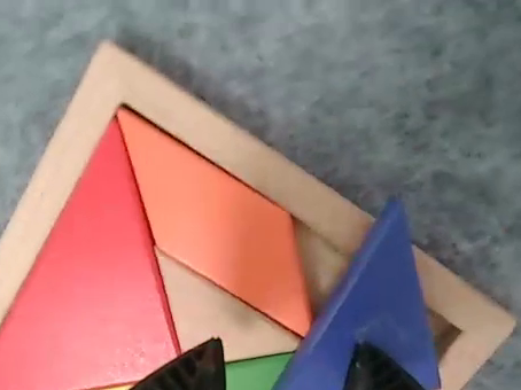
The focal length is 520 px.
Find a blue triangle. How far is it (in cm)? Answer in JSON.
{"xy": [374, 306], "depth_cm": 12.7}
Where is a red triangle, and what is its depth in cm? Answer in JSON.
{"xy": [86, 326], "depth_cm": 14.8}
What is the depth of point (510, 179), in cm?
12.6
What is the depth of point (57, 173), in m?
0.135
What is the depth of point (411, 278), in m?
0.124
